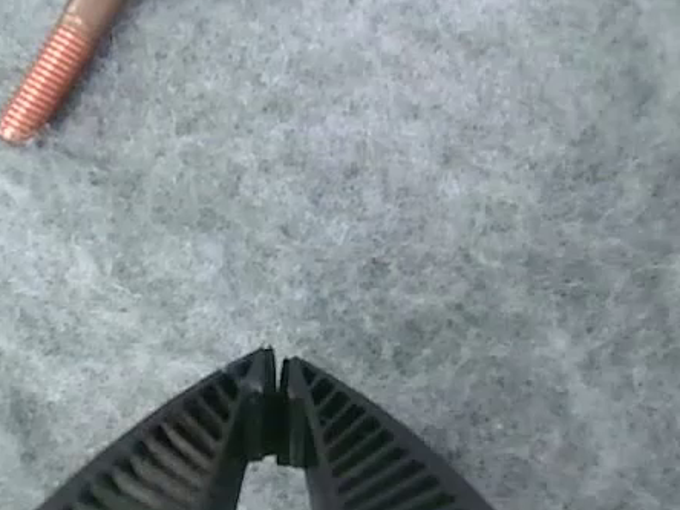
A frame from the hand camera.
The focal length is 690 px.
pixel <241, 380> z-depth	119 mm
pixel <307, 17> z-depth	149 mm
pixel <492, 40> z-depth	146 mm
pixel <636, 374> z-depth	135 mm
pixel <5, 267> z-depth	143 mm
